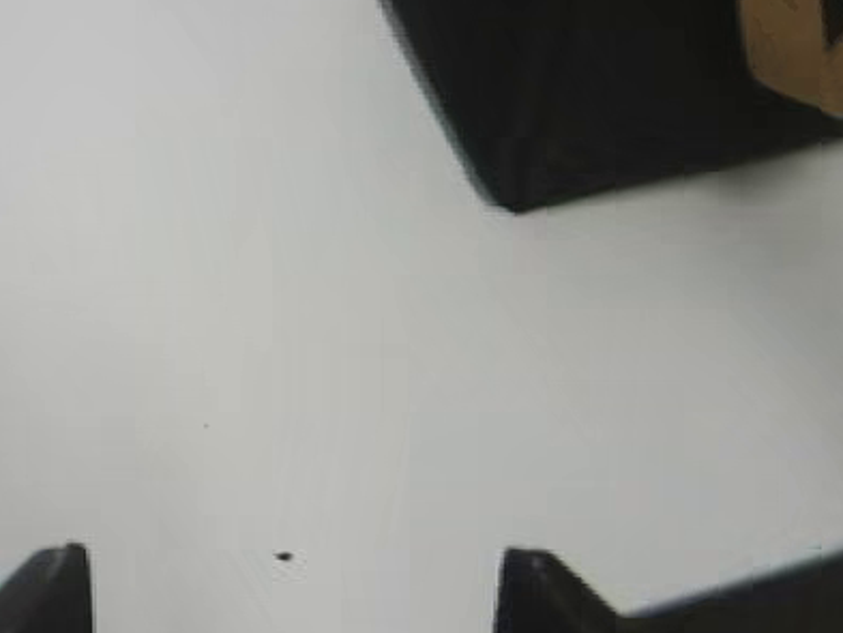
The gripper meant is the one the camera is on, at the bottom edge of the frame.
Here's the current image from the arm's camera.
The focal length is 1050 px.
the bag near (584, 43) horizontal side vs hand: right
Fingers up or down in cam image for the bag near (584, 43): up
the bag near (584, 43) depth along approach from the fingertips: 278 mm
